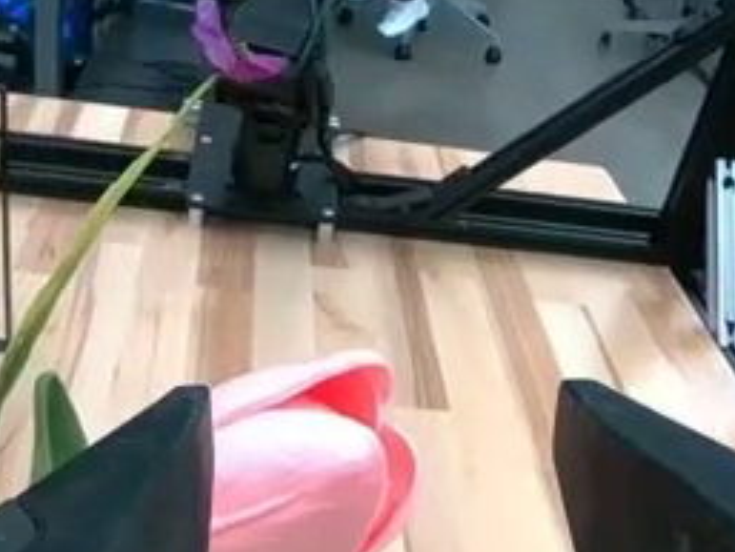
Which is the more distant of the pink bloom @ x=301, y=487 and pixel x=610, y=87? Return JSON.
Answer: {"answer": "pixel x=610, y=87"}
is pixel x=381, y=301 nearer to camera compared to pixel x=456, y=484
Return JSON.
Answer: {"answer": false}
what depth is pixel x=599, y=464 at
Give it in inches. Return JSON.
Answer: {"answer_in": 3.7}
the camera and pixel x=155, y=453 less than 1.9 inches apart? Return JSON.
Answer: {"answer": false}
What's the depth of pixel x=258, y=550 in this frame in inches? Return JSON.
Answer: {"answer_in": 5.7}
